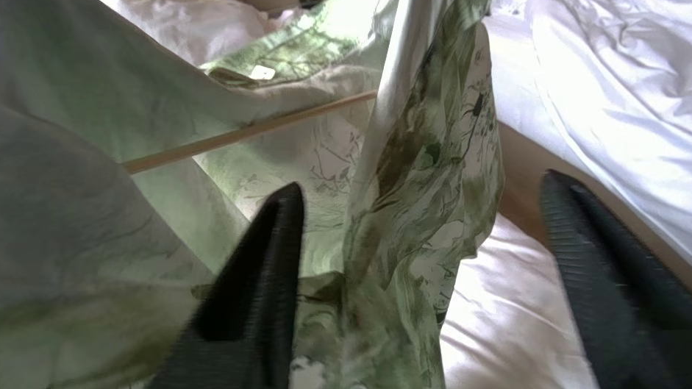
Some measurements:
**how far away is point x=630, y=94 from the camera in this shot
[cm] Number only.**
111.3

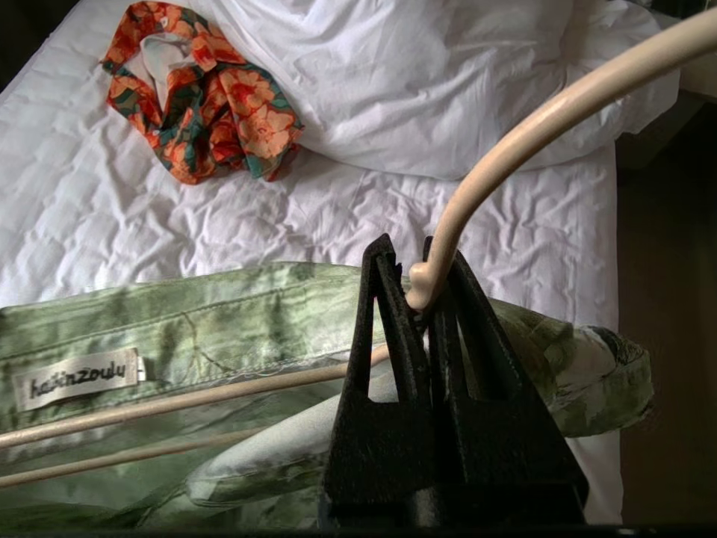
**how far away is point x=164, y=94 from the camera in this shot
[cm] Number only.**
87.0

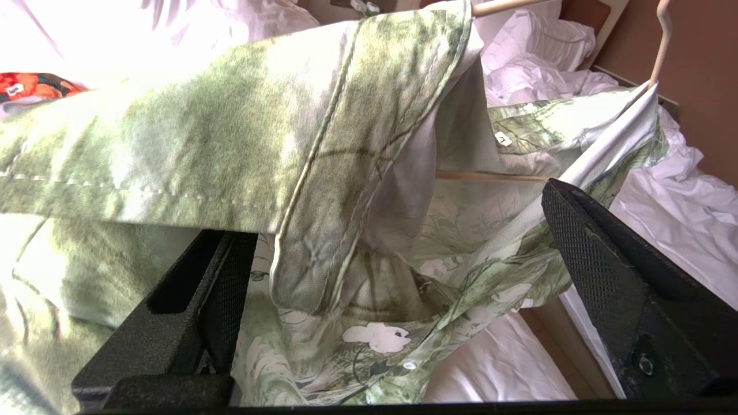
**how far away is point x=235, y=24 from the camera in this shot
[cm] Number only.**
79.4

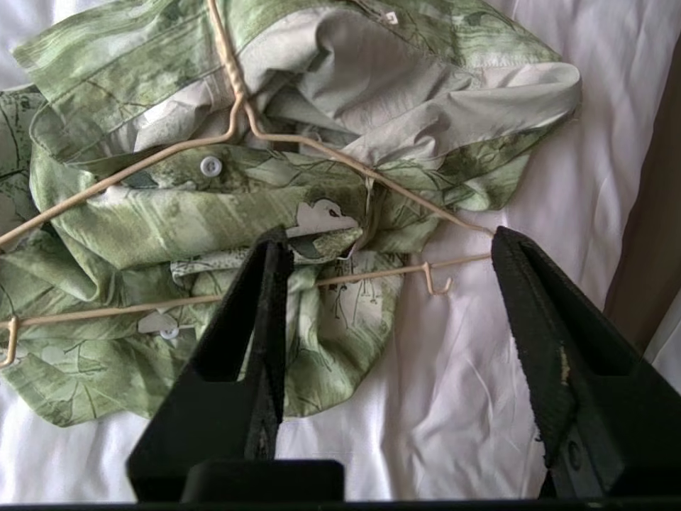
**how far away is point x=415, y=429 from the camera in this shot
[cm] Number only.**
38.6

